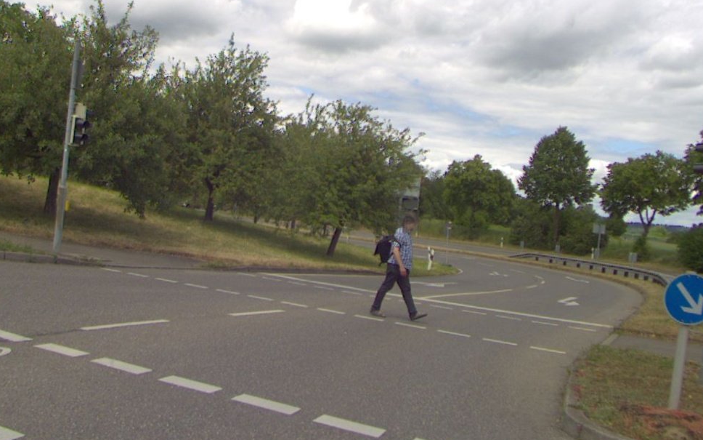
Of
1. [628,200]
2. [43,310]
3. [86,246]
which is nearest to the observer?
[43,310]

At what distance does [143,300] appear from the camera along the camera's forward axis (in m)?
10.4

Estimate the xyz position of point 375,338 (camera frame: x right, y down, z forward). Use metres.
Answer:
(0.30, 1.55, 9.96)

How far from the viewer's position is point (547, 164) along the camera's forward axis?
7175 cm

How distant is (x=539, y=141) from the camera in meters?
73.5

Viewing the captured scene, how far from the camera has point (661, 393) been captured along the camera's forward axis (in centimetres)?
752

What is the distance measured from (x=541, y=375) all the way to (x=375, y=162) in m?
18.5

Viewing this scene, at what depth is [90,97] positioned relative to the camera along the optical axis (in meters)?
17.0

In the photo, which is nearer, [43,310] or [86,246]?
[43,310]

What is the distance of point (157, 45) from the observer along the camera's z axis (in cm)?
2141

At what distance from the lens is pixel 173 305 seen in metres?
10.3

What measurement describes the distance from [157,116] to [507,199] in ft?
214

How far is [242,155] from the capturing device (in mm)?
29439

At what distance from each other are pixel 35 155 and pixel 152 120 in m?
3.31

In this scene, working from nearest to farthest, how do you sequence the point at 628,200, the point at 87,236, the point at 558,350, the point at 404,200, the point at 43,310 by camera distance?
1. the point at 43,310
2. the point at 558,350
3. the point at 87,236
4. the point at 404,200
5. the point at 628,200

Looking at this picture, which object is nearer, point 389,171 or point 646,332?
point 646,332

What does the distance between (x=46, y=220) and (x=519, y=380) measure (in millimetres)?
16227

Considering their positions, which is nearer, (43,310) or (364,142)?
(43,310)

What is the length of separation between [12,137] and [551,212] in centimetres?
6562

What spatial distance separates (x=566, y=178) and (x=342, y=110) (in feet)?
152

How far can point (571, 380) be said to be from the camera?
317 inches

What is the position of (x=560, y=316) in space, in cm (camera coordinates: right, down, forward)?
(481, 215, 1771)

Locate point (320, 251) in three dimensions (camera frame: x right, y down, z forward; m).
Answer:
(-1.41, 1.31, 31.43)
